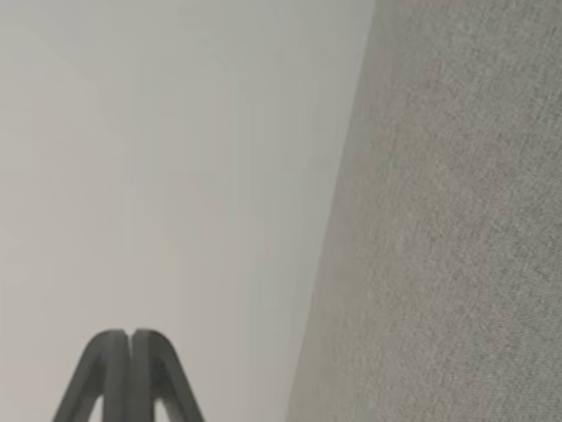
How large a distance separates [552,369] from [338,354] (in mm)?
170

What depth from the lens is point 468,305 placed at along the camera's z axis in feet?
0.84

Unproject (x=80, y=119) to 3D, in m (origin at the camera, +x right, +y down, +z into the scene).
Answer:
(-0.166, -0.077, 0.572)

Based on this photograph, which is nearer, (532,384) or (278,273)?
(532,384)

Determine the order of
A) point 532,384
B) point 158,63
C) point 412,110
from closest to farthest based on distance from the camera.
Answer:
1. point 532,384
2. point 412,110
3. point 158,63

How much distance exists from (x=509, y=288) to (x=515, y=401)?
34 millimetres

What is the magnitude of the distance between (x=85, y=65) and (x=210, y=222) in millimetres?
184

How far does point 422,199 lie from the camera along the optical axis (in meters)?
0.29

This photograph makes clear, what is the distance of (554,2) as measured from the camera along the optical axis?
220 millimetres

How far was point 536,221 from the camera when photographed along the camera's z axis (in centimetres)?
22.4

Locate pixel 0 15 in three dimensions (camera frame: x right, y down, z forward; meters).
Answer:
(-0.215, -0.154, 0.519)

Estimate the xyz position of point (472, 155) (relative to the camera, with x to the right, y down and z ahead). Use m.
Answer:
(0.063, -0.019, 0.258)

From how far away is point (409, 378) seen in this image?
11.66 inches

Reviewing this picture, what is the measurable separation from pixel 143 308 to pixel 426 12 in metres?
0.44

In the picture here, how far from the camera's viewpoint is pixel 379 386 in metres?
0.32

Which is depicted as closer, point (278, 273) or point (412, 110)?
point (412, 110)

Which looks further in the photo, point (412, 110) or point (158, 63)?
point (158, 63)

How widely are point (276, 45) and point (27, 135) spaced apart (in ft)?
0.72

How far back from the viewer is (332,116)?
63.1 cm

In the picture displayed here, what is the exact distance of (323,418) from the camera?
398 mm

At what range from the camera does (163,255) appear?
2.125ft

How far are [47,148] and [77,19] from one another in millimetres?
111

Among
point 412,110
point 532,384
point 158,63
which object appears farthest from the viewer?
point 158,63
